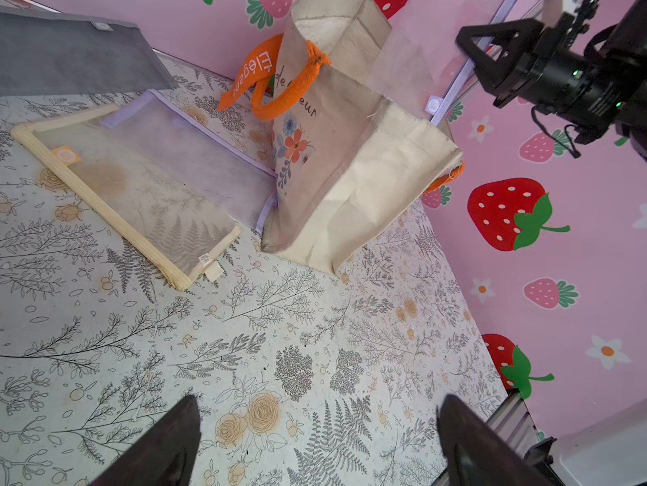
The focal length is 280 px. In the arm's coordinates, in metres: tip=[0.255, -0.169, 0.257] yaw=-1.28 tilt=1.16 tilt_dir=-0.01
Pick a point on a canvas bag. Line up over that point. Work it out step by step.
Canvas bag: at (362, 155)
Where the gripper would land: (179, 434)
Error right in the picture ≈ 0.087 m
Error up in the picture ≈ 0.241 m
Picture right, in the arm's axes = (cos(yaw), sin(yaw)) = (cos(-1.28), sin(-1.28)) = (0.287, -0.958)
Picture up, in the arm's axes = (-sin(yaw), cos(yaw)) = (0.958, 0.287)
Move = error right · picture right + error up · picture up = 0.087 · (0.287, -0.958) + 0.241 · (0.958, 0.287) = (0.256, -0.014) m
New position = tip + move = (0.255, -0.169) + (0.256, -0.014) = (0.511, -0.183) m
Distance to move = √(0.256² + (-0.014)²) = 0.256 m
Lined up already (within 0.02 m)? 0.256 ≥ 0.02, so no
